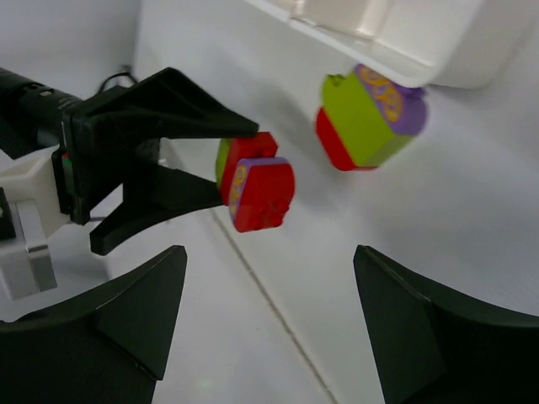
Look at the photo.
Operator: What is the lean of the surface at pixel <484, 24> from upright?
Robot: 8 deg
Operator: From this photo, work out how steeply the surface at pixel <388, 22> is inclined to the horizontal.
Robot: 5 deg
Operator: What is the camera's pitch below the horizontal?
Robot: 39 deg
